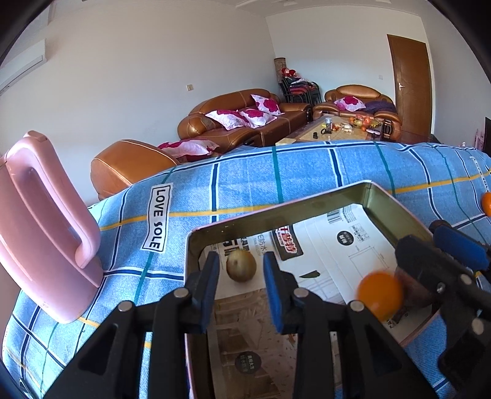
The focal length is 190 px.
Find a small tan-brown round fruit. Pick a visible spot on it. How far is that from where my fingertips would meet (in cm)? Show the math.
Where the fingertips would meet: pixel (239, 259), depth ≈ 13.1 cm
Small tan-brown round fruit: pixel (241, 262), depth ≈ 15.6 cm
Ahead = object depth − fingertip depth = 15.6 − 13.1 = 2.5 cm
Right of the fingertips ≈ 0.1 cm
Down from the fingertips ≈ 1.0 cm
Distance = √(ahead² + right² + down²) = √(2.5² + 0.1² + 1.0²) = 2.7 cm
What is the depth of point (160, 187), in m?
0.245
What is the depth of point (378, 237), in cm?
15.9
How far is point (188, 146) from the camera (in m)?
1.204
